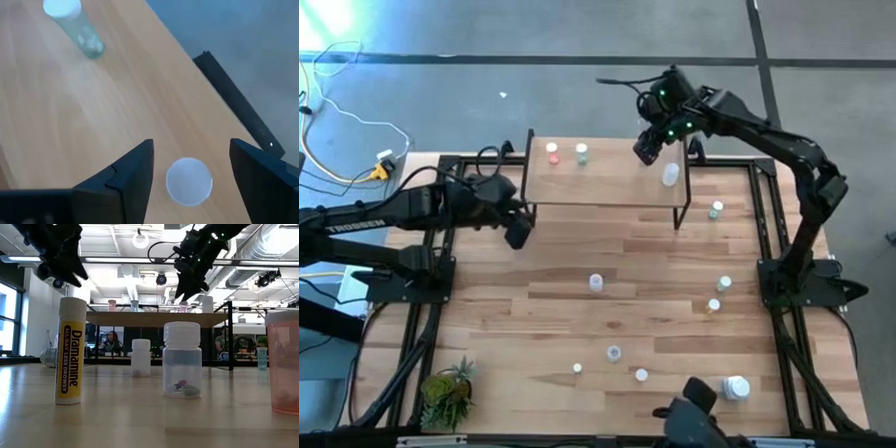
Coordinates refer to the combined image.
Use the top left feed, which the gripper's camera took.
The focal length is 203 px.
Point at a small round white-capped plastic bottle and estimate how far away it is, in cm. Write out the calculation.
Pixel: (188, 180)
Edge pixels: (166, 182), (212, 182)
Size in the image = 212 - 166 = 46 px
Physical size ≈ 2.6 cm
Distance = focal length * physical size / size in the image = 203 * 2.6 / 46 = 11.5 cm
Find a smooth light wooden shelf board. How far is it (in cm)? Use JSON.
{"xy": [47, 118], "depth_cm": 19.1}
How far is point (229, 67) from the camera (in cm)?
126.2
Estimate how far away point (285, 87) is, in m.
1.21
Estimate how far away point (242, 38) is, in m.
1.33
